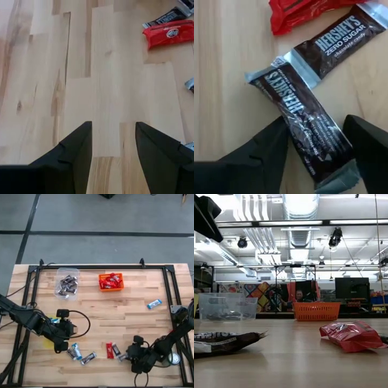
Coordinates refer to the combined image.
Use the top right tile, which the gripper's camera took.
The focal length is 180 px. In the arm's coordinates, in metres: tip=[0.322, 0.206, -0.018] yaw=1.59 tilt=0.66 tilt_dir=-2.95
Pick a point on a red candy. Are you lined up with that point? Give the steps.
Red candy: pixel (296, 8)
Going straight down, the gripper lands at: (323, 125)
Error right in the picture ≈ -0.014 m
Error up in the picture ≈ 0.069 m
Picture right, in the arm's axes = (cos(yaw), sin(yaw)) = (cos(1.59), sin(1.59)) = (-0.019, 1.000)
Picture up, in the arm's axes = (-sin(yaw), cos(yaw)) = (-1.000, -0.019)
Move = error right · picture right + error up · picture up = -0.014 · (-0.019, 1.000) + 0.069 · (-1.000, -0.019) = (-0.069, -0.015) m
New position = tip + move = (0.322, 0.206) + (-0.069, -0.015) = (0.253, 0.191) m
Length of the move = √((-0.069)² + (-0.015)²) = 0.071 m
Lined up (within 0.02 m)? 0.071 ≥ 0.02, so no
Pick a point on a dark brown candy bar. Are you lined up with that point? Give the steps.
Dark brown candy bar: pixel (296, 108)
Going straight down, the gripper lands at: (323, 125)
Error right in the picture ≈ -0.012 m
Error up in the picture ≈ 0.005 m
Picture right, in the arm's axes = (cos(yaw), sin(yaw)) = (cos(1.59), sin(1.59)) = (-0.019, 1.000)
Picture up, in the arm's axes = (-sin(yaw), cos(yaw)) = (-1.000, -0.019)
Move = error right · picture right + error up · picture up = -0.012 · (-0.019, 1.000) + 0.005 · (-1.000, -0.019) = (-0.005, -0.012) m
New position = tip + move = (0.322, 0.206) + (-0.005, -0.012) = (0.317, 0.194) m
Length of the move = √((-0.005)² + (-0.012)²) = 0.013 m
Lined up (within 0.02 m)? 0.013 < 0.02, so yes
